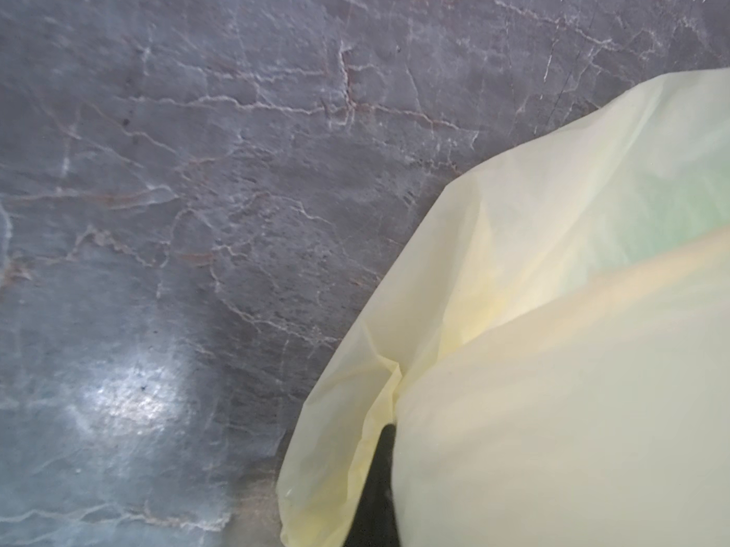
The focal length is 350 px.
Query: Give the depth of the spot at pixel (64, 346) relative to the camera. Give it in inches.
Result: Depth: 3.7 in.
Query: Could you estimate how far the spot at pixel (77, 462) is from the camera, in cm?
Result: Somewhere near 9.9 cm.
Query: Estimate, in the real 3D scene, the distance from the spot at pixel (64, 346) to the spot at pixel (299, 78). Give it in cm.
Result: roughly 8.6 cm
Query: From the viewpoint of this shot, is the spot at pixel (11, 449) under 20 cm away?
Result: yes
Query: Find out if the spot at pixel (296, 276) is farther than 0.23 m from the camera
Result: no
